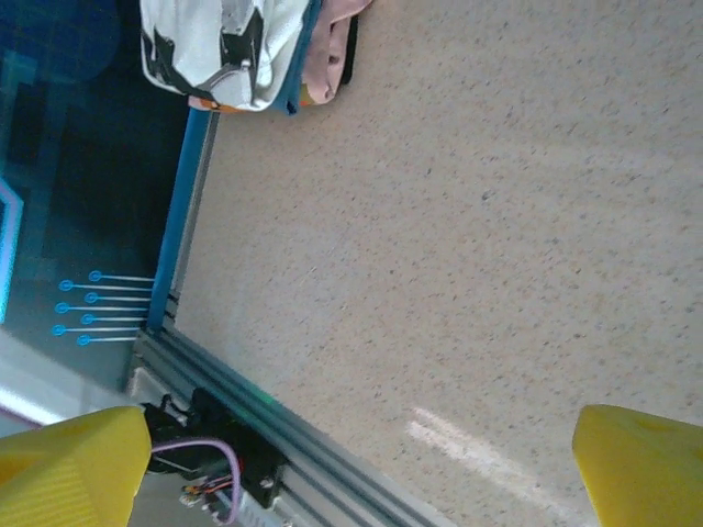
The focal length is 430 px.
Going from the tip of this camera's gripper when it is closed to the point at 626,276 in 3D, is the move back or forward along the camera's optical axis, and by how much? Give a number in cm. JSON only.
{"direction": "forward", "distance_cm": 21.3}

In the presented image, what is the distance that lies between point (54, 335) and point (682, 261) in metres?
0.80

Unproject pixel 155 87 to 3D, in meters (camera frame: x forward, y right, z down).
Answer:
(0.687, -0.319, -0.291)

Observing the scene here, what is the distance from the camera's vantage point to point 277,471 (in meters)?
0.50

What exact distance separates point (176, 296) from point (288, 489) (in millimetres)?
375

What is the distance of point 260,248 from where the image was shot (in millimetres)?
568

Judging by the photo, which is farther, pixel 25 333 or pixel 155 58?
pixel 25 333

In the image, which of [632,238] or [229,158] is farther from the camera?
[229,158]

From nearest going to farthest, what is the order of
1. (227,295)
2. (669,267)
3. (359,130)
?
(669,267) < (359,130) < (227,295)

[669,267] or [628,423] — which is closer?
[628,423]

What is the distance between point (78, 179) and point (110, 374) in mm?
340

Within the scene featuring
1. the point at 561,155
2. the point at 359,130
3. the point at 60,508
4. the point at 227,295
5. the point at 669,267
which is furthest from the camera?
the point at 227,295

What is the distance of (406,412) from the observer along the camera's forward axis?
409mm

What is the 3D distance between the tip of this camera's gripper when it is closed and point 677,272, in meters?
0.29

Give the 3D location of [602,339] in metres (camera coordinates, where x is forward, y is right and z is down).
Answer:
(0.312, 0.183, 0.053)

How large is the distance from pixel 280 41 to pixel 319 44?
5.5cm

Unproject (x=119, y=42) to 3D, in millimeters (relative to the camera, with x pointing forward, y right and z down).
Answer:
(634, -349, -337)

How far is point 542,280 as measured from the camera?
34.3 centimetres

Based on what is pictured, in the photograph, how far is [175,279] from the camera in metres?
0.72

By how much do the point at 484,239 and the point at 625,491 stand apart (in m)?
0.31

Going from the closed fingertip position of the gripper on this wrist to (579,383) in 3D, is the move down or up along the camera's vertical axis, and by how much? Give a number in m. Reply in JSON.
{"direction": "down", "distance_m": 0.052}

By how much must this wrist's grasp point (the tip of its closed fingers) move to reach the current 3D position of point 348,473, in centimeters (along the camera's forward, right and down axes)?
(35.5, -0.6, 18.1)

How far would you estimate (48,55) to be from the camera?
1.895 ft

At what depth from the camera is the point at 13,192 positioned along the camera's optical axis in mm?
587

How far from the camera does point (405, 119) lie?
43.9 centimetres

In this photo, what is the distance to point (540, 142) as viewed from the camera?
13.87 inches

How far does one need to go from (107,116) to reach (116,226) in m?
0.17
